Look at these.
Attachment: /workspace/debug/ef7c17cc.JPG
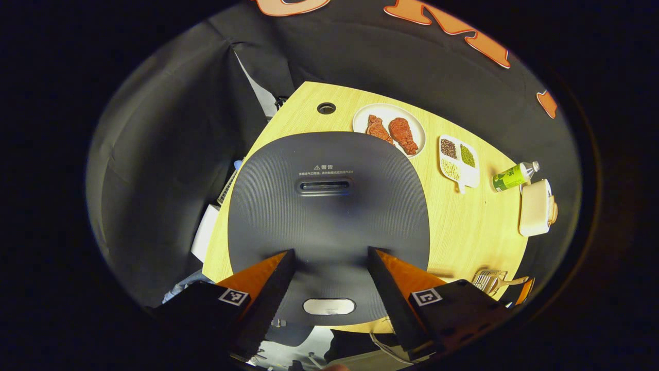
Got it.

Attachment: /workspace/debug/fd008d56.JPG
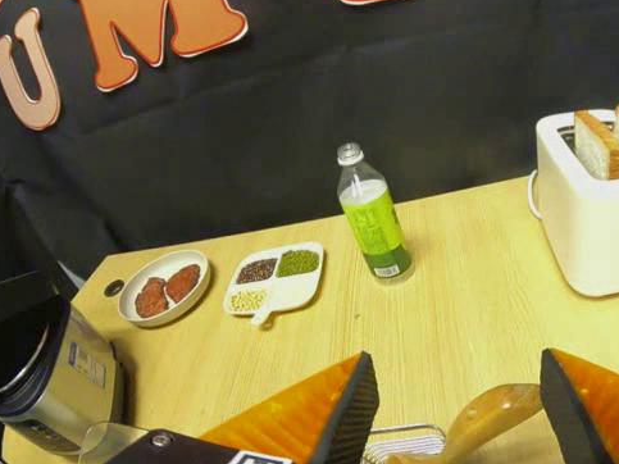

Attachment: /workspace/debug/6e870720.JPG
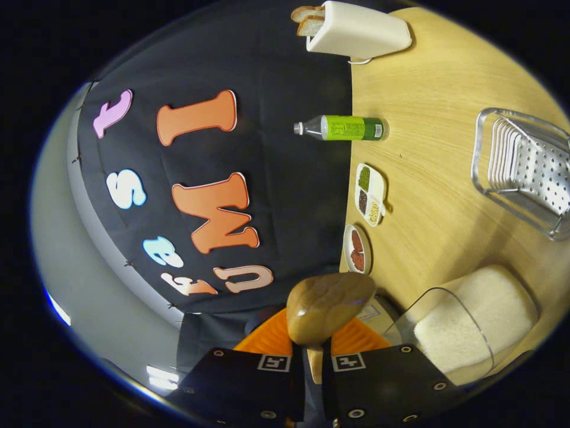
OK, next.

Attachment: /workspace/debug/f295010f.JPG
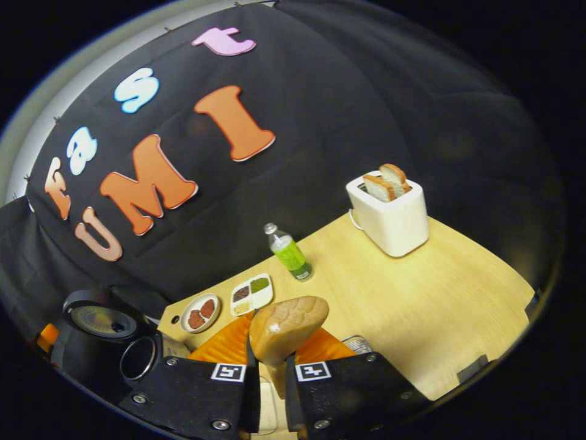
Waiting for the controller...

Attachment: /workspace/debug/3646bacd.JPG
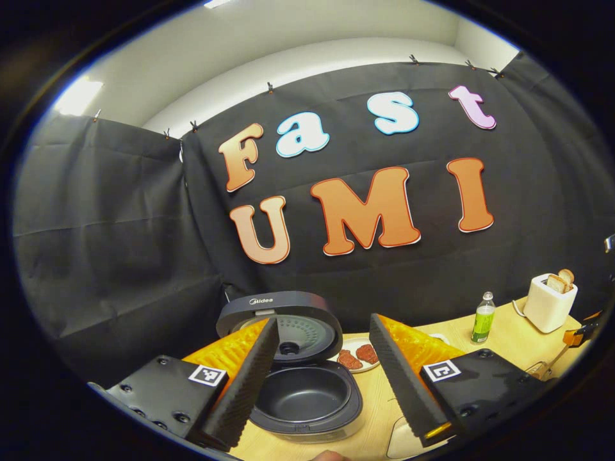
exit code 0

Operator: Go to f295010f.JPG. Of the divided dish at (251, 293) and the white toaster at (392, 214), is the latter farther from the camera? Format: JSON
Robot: {"result": false}
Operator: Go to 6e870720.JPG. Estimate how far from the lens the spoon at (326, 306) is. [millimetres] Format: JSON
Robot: {"result_mm": 74}
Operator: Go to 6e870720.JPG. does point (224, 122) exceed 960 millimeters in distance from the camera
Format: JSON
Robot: {"result": false}
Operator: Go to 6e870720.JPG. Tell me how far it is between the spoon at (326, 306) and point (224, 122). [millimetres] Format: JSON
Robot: {"result_mm": 651}
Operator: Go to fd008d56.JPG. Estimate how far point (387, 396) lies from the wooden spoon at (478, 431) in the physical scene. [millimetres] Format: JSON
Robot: {"result_mm": 251}
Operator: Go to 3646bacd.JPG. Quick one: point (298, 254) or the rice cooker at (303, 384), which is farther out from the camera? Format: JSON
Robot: {"result": "point (298, 254)"}
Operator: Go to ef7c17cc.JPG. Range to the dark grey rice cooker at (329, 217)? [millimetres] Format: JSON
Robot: {"result_mm": 160}
